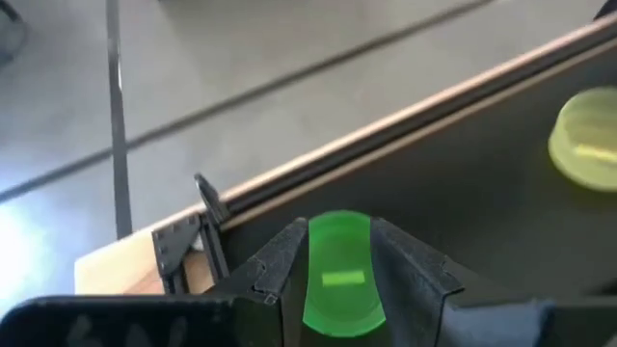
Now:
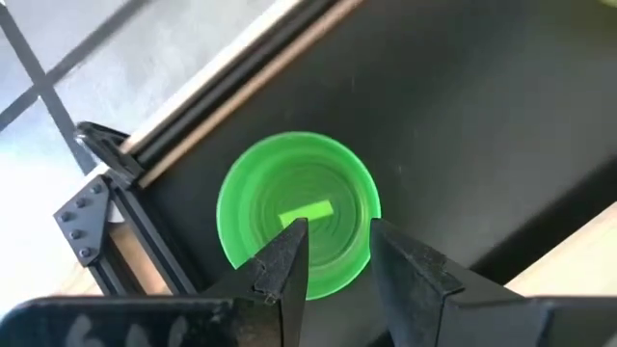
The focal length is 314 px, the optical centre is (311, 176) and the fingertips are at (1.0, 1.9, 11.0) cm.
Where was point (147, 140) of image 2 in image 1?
[243, 194]
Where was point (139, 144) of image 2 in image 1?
[235, 195]
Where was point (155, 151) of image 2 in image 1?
[244, 205]
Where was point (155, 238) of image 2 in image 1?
[222, 269]
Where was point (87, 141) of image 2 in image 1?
[201, 185]
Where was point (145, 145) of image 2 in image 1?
[239, 197]
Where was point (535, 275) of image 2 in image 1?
out of view
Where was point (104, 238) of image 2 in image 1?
[181, 260]
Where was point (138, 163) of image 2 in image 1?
[228, 210]
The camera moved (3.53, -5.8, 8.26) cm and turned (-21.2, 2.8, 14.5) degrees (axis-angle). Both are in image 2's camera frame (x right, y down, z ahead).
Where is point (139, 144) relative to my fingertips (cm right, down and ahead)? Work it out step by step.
In image 1: (235, 195)
Lens distortion: small
With the camera's turn undone = (235, 195) rotated by (21.2, -2.8, -14.5) degrees = (208, 98)
Disparity in x = 208 - 139 = 69 px
Pixels from centre = 208 - 311 = -103 px
Depth = (focal length · move right - pixels from centre · move ahead) / disparity = (314 · 3.53 - (-103) · 8.26) / 69 = (1108.42 - (-850.78)) / 69 = 1959.2 / 69 = 28.4 cm
Right of the camera ≈ -15.7 cm
Down from the camera ≈ -3.0 cm
Offset = (right, down, depth) - fingertips = (-15.7, -3.0, 28.4) - (1.0, 1.9, 11.0) = (-16.7, -4.9, 17.4) cm
If I closed now, would that point be between the fingertips? no
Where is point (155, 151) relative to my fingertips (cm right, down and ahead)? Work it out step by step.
In image 1: (244, 205)
Lens distortion: small
With the camera's turn undone = (244, 205) rotated by (21.2, -2.8, -14.5) degrees = (221, 106)
Disparity in x = 221 - 155 = 66 px
Pixels from centre = 221 - 311 = -90 px
Depth = (focal length · move right - pixels from centre · move ahead) / disparity = (314 · 3.53 - (-90) · 8.26) / 66 = (1108.42 - (-743.4)) / 66 = 1851.82 / 66 = 28.1 cm
Right of the camera = (x - centre x) · depth / focal length = (155 - 311) · 28.1 / 314 = -14.0 cm
Down from the camera = (y - centre y) · depth / focal length = (151 - 176) · 28.1 / 314 = -2.2 cm
Offset = (right, down, depth) - fingertips = (-14.0, -2.2, 28.1) - (1.0, 1.9, 11.0) = (-15.0, -4.1, 17.1) cm
If I closed now, would that point be between the fingertips? no
